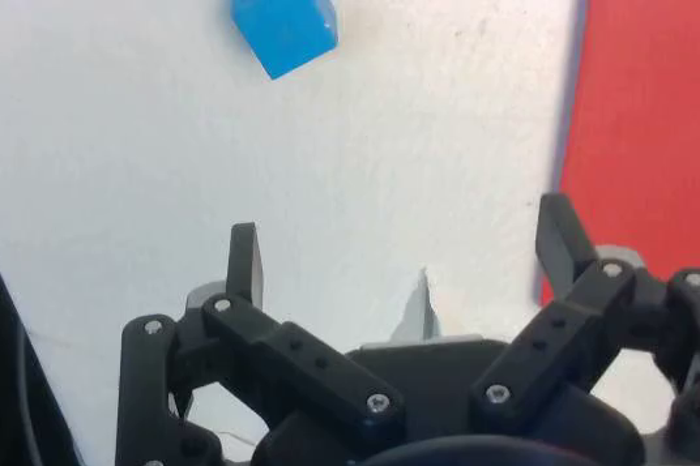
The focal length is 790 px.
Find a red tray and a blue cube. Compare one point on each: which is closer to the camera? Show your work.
Red tray: at (635, 118), depth ≈ 57.6 cm
Blue cube: at (282, 31), depth ≈ 48.8 cm
Comparison: 48.8 < 57.6
Answer: blue cube
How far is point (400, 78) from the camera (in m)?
0.564
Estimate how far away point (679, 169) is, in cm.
60.6
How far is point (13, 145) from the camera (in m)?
0.614
